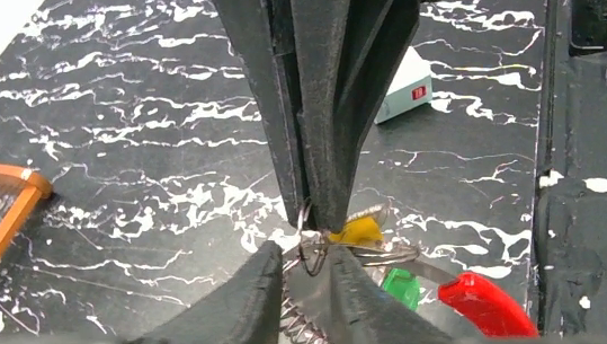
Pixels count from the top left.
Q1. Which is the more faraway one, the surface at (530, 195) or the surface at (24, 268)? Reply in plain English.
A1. Looking at the surface at (530, 195) and the surface at (24, 268), the one further back is the surface at (24, 268).

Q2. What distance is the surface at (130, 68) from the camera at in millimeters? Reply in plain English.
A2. From the viewpoint of this photo, the surface at (130, 68) is 586 millimetres away.

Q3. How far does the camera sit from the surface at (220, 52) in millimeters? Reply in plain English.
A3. From the lens, the surface at (220, 52) is about 553 millimetres away.

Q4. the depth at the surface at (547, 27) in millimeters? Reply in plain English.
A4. The camera depth at the surface at (547, 27) is 437 millimetres.

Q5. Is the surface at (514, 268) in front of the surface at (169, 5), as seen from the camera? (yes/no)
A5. yes

